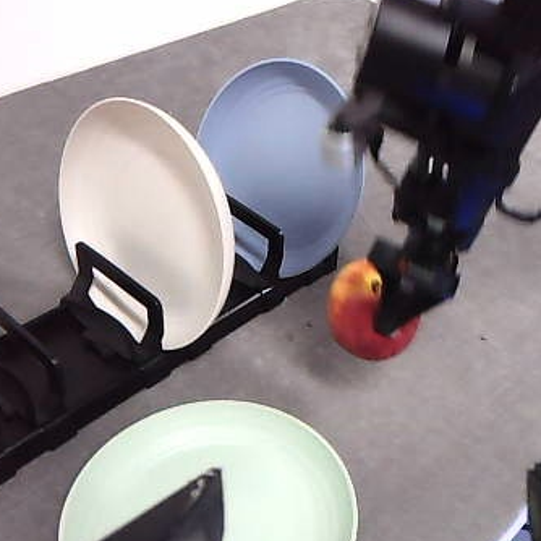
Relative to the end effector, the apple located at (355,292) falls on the left.
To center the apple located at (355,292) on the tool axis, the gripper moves 1.6 cm left and 9.1 cm down.
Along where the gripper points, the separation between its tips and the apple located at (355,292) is 43.1 cm.
